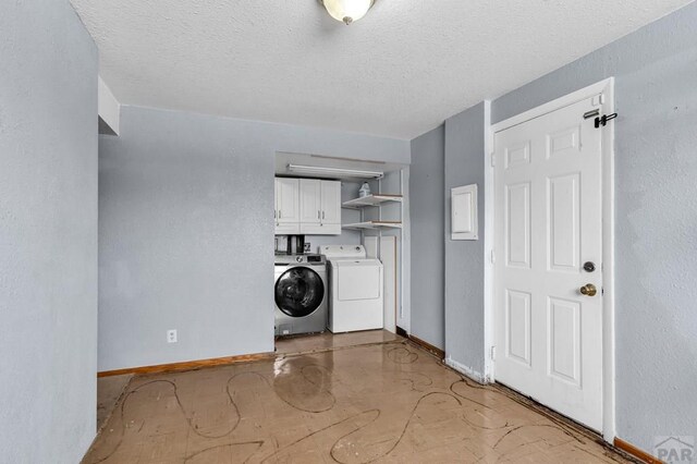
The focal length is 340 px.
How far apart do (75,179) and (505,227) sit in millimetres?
2706

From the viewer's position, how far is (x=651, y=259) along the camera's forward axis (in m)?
1.71

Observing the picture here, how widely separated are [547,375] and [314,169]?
282cm

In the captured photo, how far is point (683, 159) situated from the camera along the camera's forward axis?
1.60 m

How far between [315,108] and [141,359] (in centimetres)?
261

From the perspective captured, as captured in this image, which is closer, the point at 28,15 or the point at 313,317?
the point at 28,15

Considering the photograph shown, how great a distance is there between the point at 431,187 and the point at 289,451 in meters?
2.62

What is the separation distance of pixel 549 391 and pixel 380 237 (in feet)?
8.39

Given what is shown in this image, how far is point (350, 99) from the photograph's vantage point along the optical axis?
8.86ft

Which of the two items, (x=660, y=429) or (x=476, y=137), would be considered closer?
(x=660, y=429)

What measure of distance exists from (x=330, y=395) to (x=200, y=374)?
46.8 inches

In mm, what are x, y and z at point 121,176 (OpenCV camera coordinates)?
(-1919, -465, 2844)

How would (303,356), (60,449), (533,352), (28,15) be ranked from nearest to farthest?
(28,15)
(60,449)
(533,352)
(303,356)

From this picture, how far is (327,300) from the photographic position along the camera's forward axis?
13.7 feet

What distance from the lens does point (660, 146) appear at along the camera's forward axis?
1679 mm

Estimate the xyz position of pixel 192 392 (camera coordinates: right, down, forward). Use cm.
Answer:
(-117, 120, 251)

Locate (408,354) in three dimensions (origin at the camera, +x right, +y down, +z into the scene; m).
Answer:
(0.60, 1.22, 3.35)

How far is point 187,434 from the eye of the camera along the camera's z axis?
1.98 metres

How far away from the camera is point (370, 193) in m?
4.64

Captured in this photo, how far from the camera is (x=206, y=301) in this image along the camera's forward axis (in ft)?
9.98

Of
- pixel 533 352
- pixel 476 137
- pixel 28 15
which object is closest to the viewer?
pixel 28 15

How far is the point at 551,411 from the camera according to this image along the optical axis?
7.24 feet

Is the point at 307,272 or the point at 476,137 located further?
the point at 307,272
